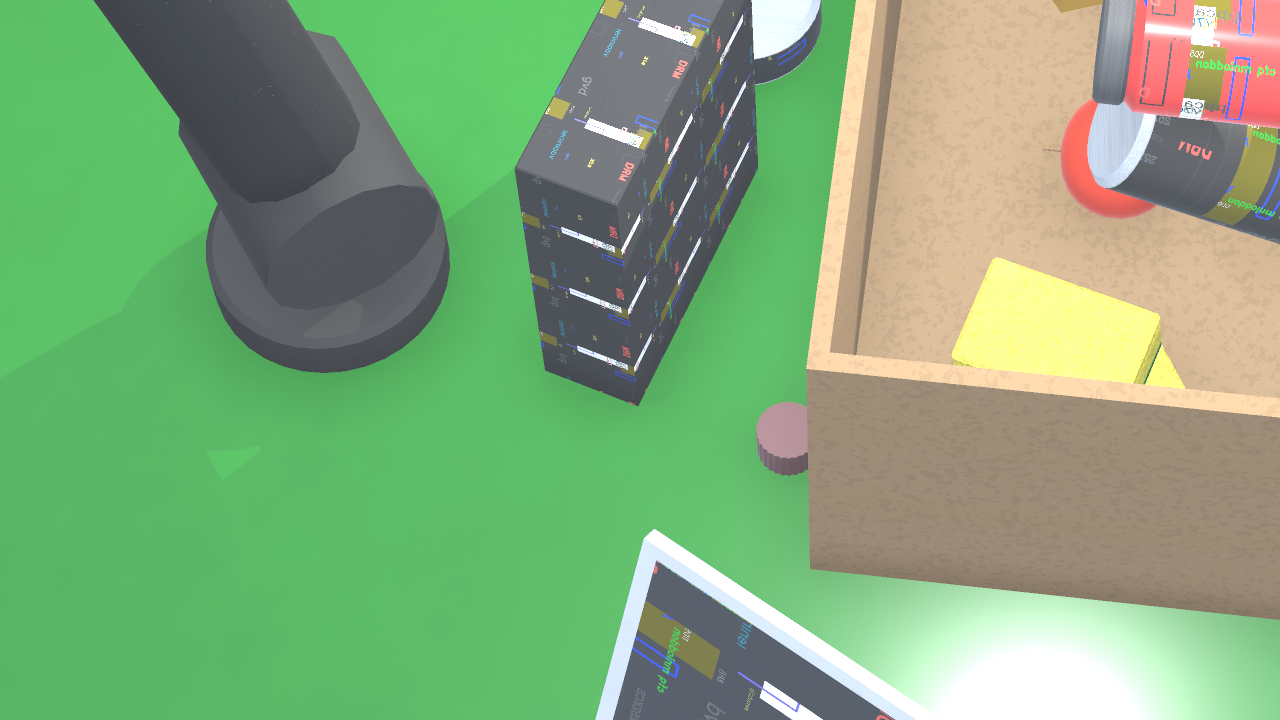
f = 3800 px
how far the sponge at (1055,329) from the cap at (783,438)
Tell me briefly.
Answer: Just about 0.15 meters.
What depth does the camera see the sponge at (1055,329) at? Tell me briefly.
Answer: About 1.89 meters.
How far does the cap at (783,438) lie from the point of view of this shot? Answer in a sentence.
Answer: Its depth is about 1.93 meters.
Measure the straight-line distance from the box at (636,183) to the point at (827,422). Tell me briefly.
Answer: Approximately 0.15 meters.
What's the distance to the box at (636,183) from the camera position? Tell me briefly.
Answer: About 1.80 meters from the camera.
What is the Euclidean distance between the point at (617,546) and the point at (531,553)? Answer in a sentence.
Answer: It comes to 0.04 meters.
